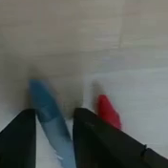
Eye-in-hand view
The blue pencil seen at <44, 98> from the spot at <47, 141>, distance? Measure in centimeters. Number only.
2.4
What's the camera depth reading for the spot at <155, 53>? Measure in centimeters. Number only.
10.9
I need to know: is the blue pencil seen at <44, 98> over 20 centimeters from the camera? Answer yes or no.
no
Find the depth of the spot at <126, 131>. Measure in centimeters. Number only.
12.9
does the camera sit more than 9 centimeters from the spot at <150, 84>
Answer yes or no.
yes
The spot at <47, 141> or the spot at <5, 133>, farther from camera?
spot at <47, 141>
